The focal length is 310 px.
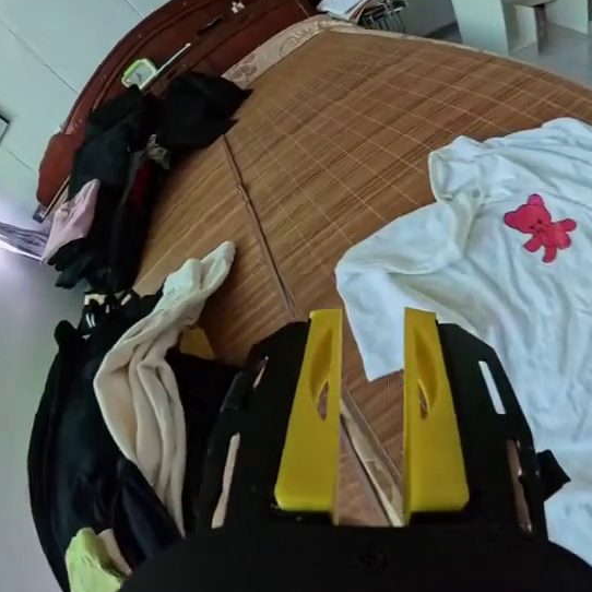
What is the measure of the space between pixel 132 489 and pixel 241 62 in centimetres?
173.3

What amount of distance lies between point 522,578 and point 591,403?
1.080 ft

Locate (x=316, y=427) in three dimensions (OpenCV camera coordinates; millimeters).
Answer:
(4, 33, 74)

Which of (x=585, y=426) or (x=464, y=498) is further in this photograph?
(x=585, y=426)

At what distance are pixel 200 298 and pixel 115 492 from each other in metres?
0.37

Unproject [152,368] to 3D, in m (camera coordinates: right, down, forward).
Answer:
(-0.231, 0.108, 0.462)

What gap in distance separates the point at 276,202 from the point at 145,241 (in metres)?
0.62

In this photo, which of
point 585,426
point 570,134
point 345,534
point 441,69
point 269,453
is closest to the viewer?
point 345,534

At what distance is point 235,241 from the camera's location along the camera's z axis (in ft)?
2.29

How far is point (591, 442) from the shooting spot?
0.19 metres

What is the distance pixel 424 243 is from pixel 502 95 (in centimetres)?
41.0

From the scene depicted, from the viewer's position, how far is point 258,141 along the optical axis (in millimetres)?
908

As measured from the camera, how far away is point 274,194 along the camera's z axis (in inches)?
27.59

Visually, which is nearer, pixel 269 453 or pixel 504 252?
pixel 269 453

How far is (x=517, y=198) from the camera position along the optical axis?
365 millimetres

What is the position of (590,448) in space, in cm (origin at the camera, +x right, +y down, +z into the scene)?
(29.1, 15.5, 19.0)

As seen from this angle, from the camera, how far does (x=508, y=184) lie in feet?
1.25

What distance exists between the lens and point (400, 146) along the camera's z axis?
0.55 m

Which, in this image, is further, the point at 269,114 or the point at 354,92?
the point at 269,114

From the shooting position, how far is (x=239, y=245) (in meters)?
0.68

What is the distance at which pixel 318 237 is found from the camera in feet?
1.82

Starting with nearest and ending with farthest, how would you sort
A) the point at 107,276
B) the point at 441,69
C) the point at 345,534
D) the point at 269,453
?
1. the point at 345,534
2. the point at 269,453
3. the point at 441,69
4. the point at 107,276

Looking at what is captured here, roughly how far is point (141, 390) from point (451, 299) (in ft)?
1.50
